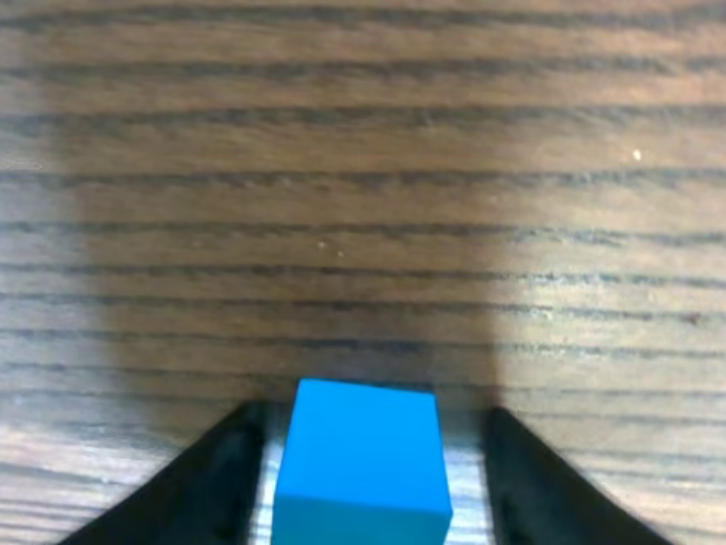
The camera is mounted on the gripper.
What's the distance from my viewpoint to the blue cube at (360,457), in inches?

3.0 inches

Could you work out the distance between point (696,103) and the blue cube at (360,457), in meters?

0.073 meters

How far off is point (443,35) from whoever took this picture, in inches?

2.7 inches

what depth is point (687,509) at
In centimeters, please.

10.7 centimeters

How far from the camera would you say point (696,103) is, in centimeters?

7.2 centimeters

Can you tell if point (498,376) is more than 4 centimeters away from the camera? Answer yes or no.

Yes

